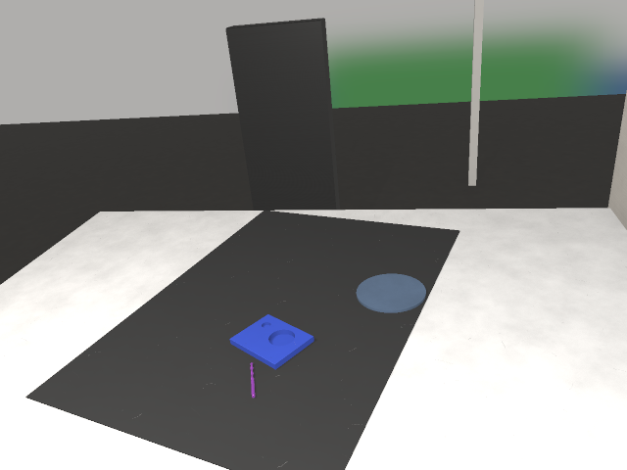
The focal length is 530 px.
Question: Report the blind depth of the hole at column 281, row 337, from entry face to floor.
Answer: 0.008 metres

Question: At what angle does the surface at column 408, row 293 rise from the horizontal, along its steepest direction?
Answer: 0 deg

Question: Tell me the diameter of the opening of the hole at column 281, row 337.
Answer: 0.036 metres

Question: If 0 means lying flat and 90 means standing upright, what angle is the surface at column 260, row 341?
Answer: 0 deg

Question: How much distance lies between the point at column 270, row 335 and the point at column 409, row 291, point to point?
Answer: 0.223 metres

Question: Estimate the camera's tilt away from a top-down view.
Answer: 64 deg

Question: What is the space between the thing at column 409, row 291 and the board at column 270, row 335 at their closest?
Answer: 0.104 metres

